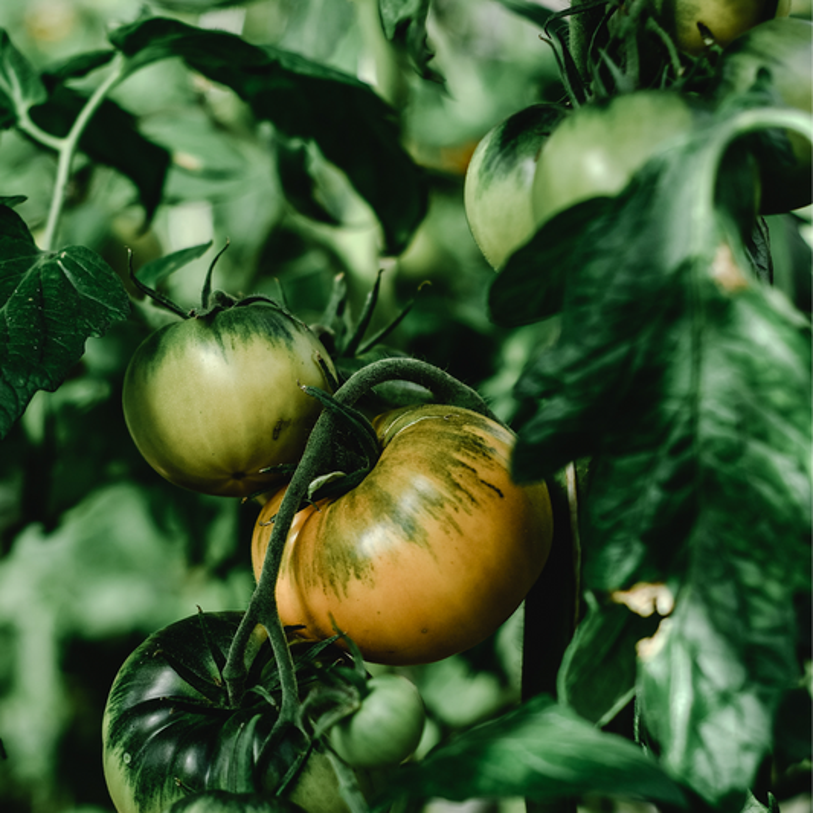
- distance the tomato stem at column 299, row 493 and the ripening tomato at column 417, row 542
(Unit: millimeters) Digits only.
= 34
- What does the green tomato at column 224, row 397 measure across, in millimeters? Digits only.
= 61
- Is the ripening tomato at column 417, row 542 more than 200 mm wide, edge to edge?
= No.
